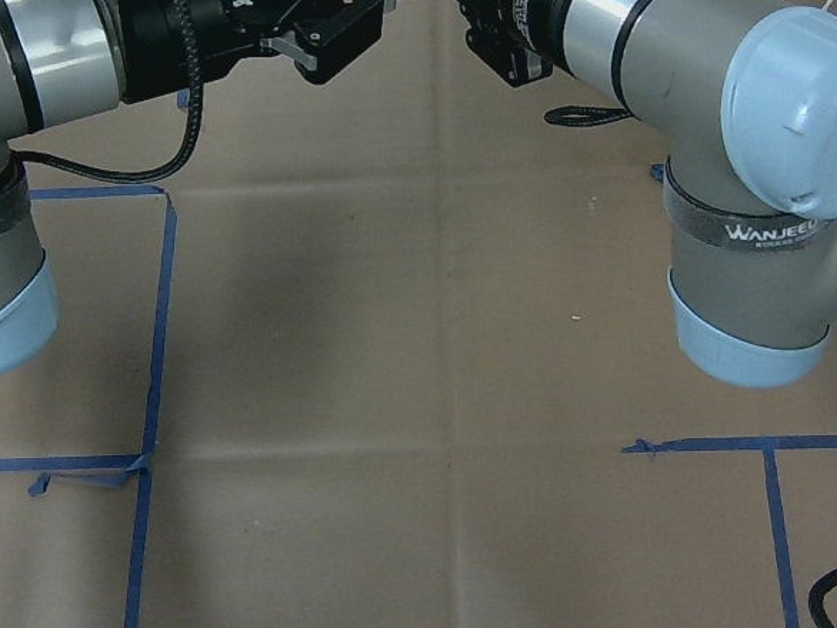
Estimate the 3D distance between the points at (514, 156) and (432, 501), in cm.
30.6
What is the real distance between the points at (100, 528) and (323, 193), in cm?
32.6
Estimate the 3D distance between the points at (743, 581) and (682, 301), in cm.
36.1
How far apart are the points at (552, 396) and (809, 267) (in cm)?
38.1
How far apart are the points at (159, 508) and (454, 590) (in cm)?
23.7
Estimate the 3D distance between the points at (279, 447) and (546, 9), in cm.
45.8
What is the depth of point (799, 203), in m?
0.396
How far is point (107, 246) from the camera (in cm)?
87.4
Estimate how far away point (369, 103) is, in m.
0.919
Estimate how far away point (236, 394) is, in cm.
81.3
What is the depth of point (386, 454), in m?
0.789
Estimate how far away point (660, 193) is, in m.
0.867
